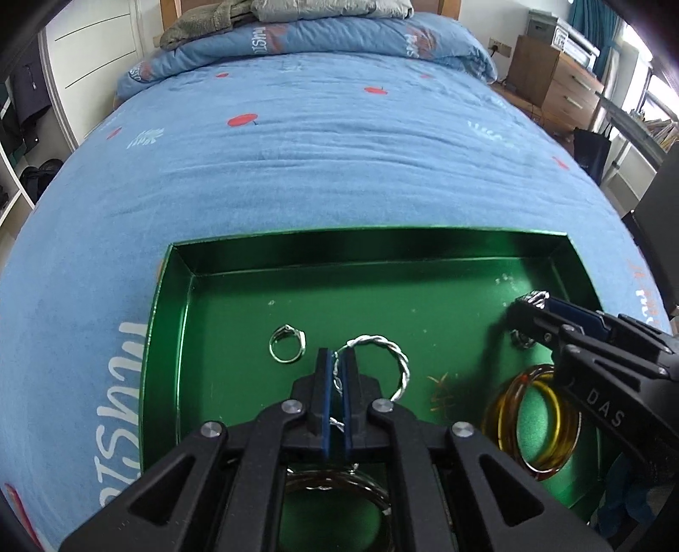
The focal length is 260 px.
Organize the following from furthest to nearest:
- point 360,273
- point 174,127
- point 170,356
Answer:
point 174,127 > point 360,273 > point 170,356

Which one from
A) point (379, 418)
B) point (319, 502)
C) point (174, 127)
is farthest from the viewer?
point (174, 127)

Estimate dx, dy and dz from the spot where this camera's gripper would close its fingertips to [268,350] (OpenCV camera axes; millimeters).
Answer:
(-36, 0, 5)

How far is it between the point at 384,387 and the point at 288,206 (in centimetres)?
14.5

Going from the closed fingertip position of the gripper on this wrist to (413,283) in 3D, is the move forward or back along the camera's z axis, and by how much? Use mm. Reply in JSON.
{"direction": "forward", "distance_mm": 28}

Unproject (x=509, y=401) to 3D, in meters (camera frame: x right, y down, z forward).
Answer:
(0.095, 0.063, 0.109)

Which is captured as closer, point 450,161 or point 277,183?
point 277,183

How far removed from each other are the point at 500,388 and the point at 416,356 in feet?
0.20

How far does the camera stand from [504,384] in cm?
12.6

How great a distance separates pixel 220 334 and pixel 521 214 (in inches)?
11.30

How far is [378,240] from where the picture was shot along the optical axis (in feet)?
0.49

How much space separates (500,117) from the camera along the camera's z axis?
39.9 centimetres

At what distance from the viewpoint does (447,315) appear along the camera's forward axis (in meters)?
0.15

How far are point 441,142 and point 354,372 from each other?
305 mm

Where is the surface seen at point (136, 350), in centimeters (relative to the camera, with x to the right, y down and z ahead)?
(-13.0, 4.2, 12.9)

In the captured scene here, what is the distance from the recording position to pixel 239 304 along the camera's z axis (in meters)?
0.15

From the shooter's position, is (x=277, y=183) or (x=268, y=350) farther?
(x=277, y=183)

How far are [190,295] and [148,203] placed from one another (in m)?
0.14

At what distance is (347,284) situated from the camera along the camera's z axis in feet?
0.51

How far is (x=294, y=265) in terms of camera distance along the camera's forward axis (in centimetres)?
15.9

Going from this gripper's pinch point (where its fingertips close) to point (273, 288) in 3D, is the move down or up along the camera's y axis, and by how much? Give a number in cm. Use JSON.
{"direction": "up", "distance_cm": 3.3}

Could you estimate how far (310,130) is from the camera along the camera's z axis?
0.27 meters

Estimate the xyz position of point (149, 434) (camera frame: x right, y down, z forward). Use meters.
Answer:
(-0.087, 0.069, 0.083)

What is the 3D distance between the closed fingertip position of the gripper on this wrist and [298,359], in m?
0.02

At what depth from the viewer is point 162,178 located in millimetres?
219

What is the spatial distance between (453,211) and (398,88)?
38.6cm

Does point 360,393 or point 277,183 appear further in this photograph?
point 277,183
